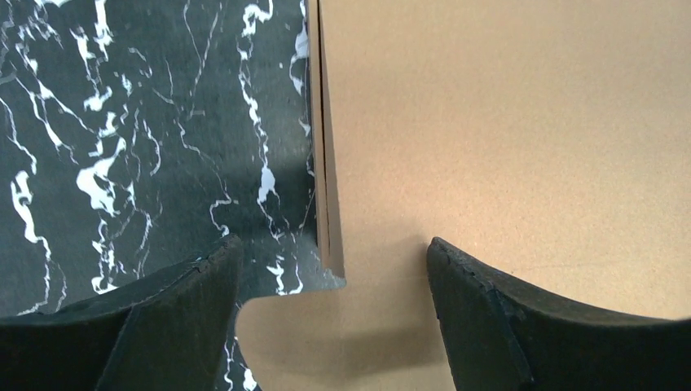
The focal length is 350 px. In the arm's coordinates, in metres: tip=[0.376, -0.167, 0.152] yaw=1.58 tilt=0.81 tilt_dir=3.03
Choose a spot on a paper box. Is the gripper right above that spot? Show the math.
Paper box: pixel (505, 123)
Where the gripper would land: (316, 210)
Error right in the image ≈ 0.102 m
Error up in the image ≈ 0.056 m
Image right, in the arm's axes = (cos(yaw), sin(yaw)) = (cos(1.58), sin(1.58)) = (-0.009, 1.000)
Image up, in the arm's axes = (-sin(yaw), cos(yaw)) = (-1.000, -0.009)
Move = error right × image right + error up × image up = 0.102 × (-0.009, 1.000) + 0.056 × (-1.000, -0.009) = (-0.057, 0.101) m
Target = tip + move = (0.376, -0.167) + (-0.057, 0.101) = (0.319, -0.066) m
Distance to move = √((-0.057)² + 0.101²) = 0.116 m
Lined up (within 0.02 m)? 0.116 ≥ 0.02, so no
